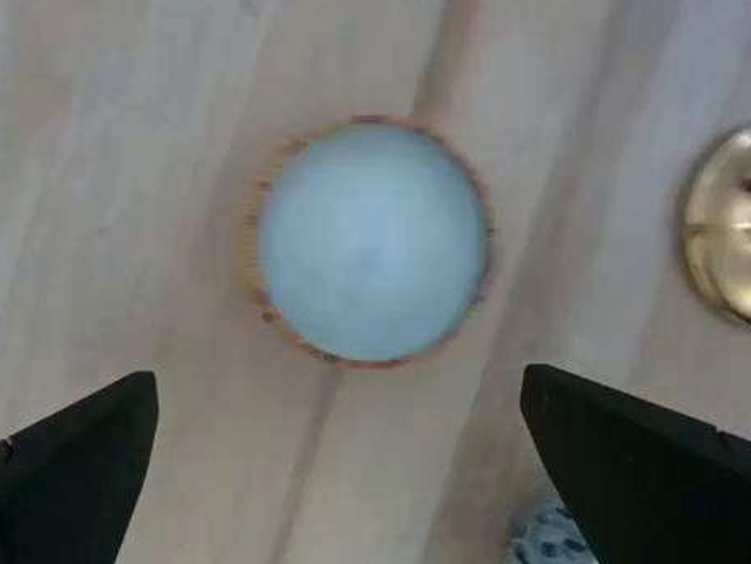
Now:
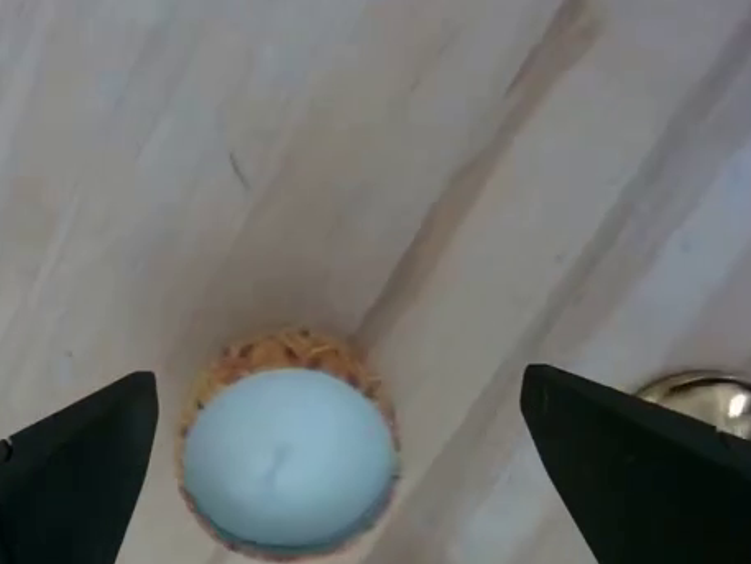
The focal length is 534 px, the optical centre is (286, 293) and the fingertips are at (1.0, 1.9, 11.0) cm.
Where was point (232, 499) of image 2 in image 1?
[321, 323]
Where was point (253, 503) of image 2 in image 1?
[345, 326]
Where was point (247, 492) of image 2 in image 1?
[335, 314]
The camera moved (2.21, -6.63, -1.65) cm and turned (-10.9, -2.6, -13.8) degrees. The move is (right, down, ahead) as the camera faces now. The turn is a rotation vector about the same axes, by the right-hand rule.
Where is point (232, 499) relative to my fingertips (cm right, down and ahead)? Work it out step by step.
In image 1: (321, 323)
Lens distortion: small
Corrected for the turn = (321, 323) rotated by (10.9, 2.6, 13.8) degrees = (350, 232)
Parallax in y = 232 − 499 = -267 px
Pixels from centre = 232 − 293 = -61 px
Depth = (focal length × move down − pixels from centre × move ahead) ÷ parallax = (534 × (-6.63) − (-61) × (-1.65)) ÷ (-267) = (-3540.42 − 100.65) ÷ (-267) = -3641.07 ÷ (-267) = 13.6 cm
Right of the camera = (x − centre x) × depth ÷ focal length = (232 − 286) × 13.6 ÷ 534 = -1.4 cm
Down from the camera = (y − centre y) × depth ÷ focal length = (499 − 293) × 13.6 ÷ 534 = 5.2 cm
From the fingertips = (right, down, depth) − fingertips = (-1.4, 5.2, 13.6) − (1.0, 1.9, 11.0) = (-2.4, 3.3, 2.6) cm
Would closing now pinch that exact spot? no
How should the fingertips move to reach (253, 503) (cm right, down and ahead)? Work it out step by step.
In image 1: (345, 326)
Lens distortion: small
Corrected for the turn = (345, 326) rotated by (10.9, 2.6, 13.8) degrees = (372, 241)
Parallax in y = 241 − 503 = -262 px
Pixels from centre = 241 − 293 = -52 px
Depth = (focal length × move down − pixels from centre × move ahead) ÷ parallax = (534 × (-6.63) − (-52) × (-1.65)) ÷ (-262) = (-3540.42 − 85.8) ÷ (-262) = -3626.22 ÷ (-262) = 13.8 cm
Right of the camera = (x − centre x) × depth ÷ focal length = (253 − 286) × 13.8 ÷ 534 = -0.9 cm
Down from the camera = (y − centre y) × depth ÷ focal length = (503 − 293) × 13.8 ÷ 534 = 5.4 cm
From the fingertips = (right, down, depth) − fingertips = (-0.9, 5.4, 13.8) − (1.0, 1.9, 11.0) = (-1.9, 3.5, 2.8) cm
Would closing now pinch that exact spot? no
